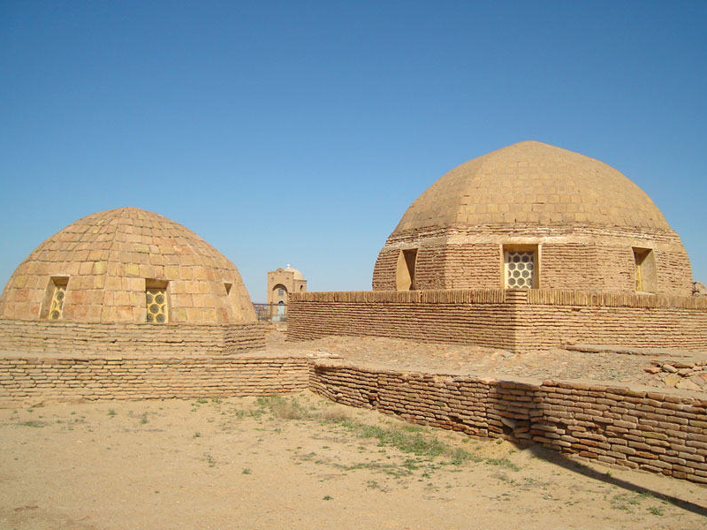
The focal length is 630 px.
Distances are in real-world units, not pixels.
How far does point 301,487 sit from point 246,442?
1.84 metres

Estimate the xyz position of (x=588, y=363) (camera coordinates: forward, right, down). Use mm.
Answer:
(9495, 3575, 1501)

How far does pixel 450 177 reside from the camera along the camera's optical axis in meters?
15.5

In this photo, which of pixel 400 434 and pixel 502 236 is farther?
pixel 502 236

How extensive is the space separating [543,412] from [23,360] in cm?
738

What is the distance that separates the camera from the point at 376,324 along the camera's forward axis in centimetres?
1342

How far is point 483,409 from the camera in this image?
7.89 metres

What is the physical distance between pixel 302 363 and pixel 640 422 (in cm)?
579

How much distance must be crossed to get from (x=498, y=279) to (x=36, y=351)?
28.3ft

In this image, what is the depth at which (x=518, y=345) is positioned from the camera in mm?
10517

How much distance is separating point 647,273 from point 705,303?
160 centimetres

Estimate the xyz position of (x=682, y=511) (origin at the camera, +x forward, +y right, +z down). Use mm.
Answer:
(5297, 2805, 2104)

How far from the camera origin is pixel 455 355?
428 inches

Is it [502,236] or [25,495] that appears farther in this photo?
[502,236]

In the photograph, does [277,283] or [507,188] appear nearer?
[507,188]

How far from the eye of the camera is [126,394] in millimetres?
9646

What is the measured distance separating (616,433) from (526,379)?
5.78ft

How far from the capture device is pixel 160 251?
11.5 m

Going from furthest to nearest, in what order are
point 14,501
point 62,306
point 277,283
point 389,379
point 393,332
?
point 277,283
point 393,332
point 62,306
point 389,379
point 14,501

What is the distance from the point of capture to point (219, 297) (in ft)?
38.4

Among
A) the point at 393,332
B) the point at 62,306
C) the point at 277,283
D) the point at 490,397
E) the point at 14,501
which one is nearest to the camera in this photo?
the point at 14,501

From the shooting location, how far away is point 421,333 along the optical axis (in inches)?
486

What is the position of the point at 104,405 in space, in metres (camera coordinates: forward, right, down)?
(9.42, -3.71, 2.09)
